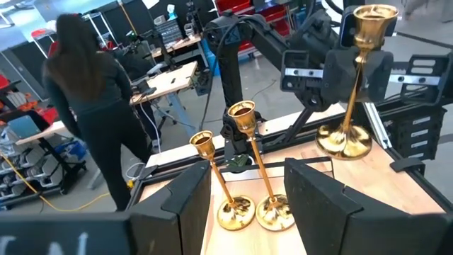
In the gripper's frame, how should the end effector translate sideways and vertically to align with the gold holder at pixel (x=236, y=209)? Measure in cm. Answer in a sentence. In the end effector's frame, pointing the fingers straight at the gold holder at pixel (x=236, y=209) calls for a shift of 0.3 centimetres right and 19.3 centimetres down.
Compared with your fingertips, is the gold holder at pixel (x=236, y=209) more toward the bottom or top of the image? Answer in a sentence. The gold holder at pixel (x=236, y=209) is closer to the bottom edge than the fingertips.
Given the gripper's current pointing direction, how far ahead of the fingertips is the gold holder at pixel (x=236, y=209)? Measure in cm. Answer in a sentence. The fingertips would draw even with the gold holder at pixel (x=236, y=209) after a forward move of 20.9 centimetres.
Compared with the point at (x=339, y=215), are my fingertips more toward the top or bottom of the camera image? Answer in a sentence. The fingertips are nearer the top of the camera image than the point at (x=339, y=215).
